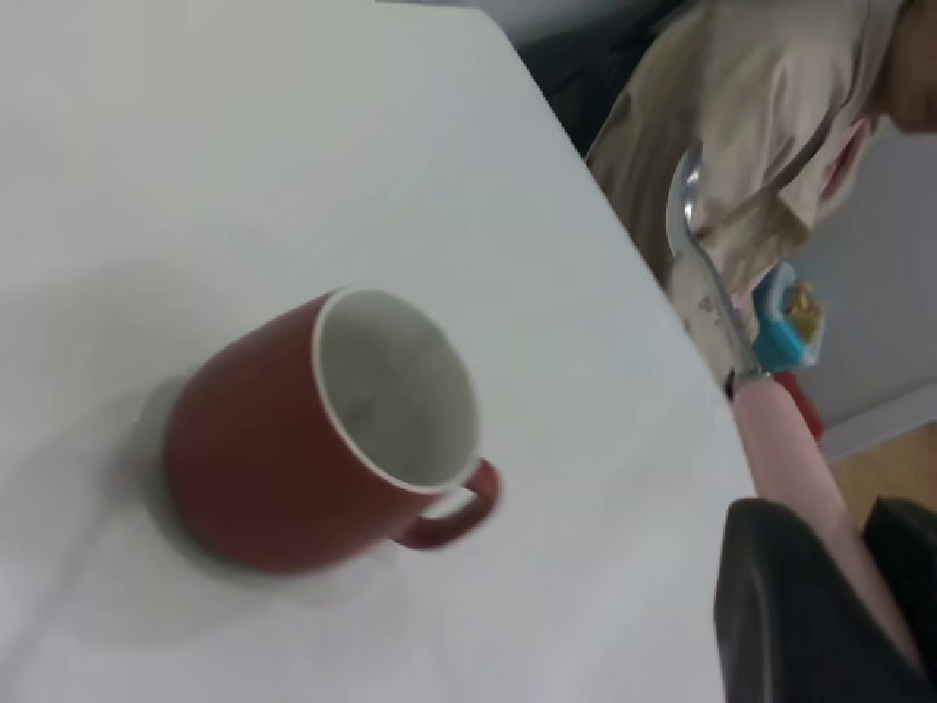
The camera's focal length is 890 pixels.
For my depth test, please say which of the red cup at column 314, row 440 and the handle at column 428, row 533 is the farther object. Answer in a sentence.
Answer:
Of the red cup at column 314, row 440 and the handle at column 428, row 533, the camera is farther from the handle.
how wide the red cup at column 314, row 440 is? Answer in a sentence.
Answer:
The width of the red cup at column 314, row 440 is 4 inches.
